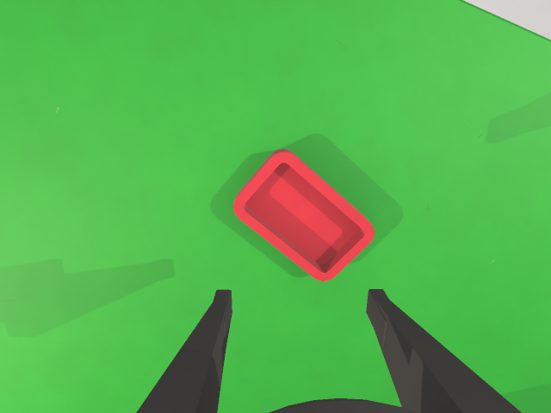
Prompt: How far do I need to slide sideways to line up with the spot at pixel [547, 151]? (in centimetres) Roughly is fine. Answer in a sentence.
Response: To be in line with the spot at pixel [547, 151], the fingertips should slide 20cm to the right.

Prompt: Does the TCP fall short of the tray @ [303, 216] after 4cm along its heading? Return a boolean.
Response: true

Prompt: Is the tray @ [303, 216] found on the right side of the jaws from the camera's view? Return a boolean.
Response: true

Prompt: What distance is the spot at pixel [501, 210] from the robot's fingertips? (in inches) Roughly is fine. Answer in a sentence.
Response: The spot at pixel [501, 210] lies roughly 8in from the fingertips.

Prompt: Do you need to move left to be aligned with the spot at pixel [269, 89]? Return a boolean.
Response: true

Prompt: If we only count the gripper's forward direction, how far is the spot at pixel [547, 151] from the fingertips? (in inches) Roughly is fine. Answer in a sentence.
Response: Counting only the direction the gripper points, the spot at pixel [547, 151] is ahead of the jaw tips by 4in.

